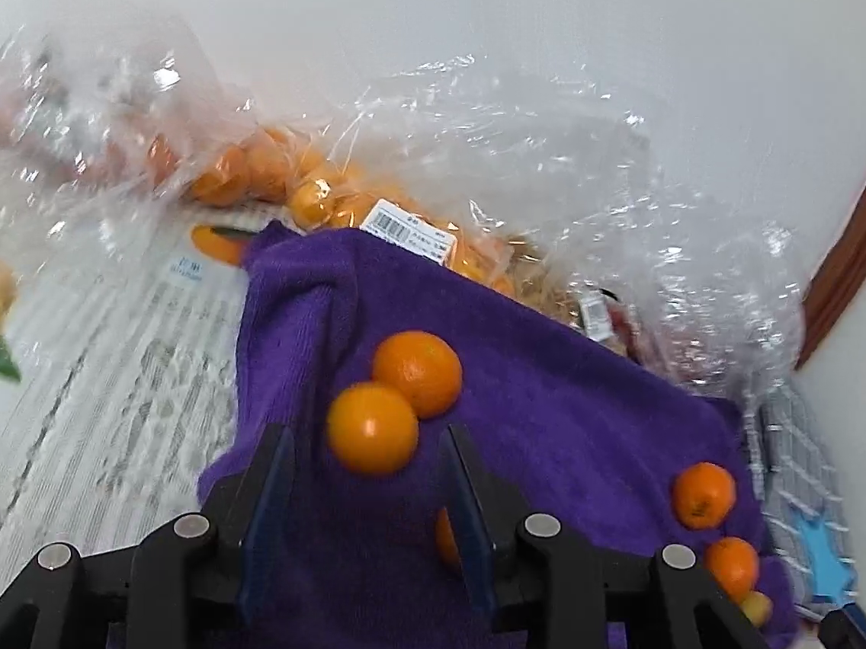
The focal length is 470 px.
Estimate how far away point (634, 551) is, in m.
0.193
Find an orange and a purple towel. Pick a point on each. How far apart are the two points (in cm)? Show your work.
Orange: pixel (371, 423), depth ~ 16.1 cm
Purple towel: pixel (363, 622), depth ~ 12.5 cm
Difference across the image ~ 5.9 cm
Depth difference = 16.1 - 12.5 = 3.6 cm
Straight-line distance = sqrt(difference across the image**2 + depth difference**2) = sqrt(5.9**2 + 3.6**2) = 6.9 cm
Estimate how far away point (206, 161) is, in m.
0.238
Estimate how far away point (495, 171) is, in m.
0.332
